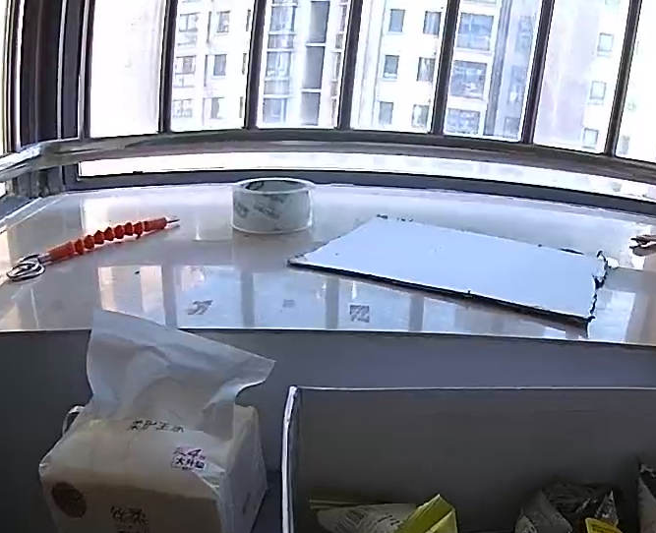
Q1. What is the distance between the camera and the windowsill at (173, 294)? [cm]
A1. It's about 50.2 centimeters away.

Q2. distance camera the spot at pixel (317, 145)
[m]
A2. 0.826 meters.

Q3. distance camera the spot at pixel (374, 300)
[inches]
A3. Roughly 19.4 inches from the viewpoint.

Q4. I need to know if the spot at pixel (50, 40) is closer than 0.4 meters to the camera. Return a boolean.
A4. false

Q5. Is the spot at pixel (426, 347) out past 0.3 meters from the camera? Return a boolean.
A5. true

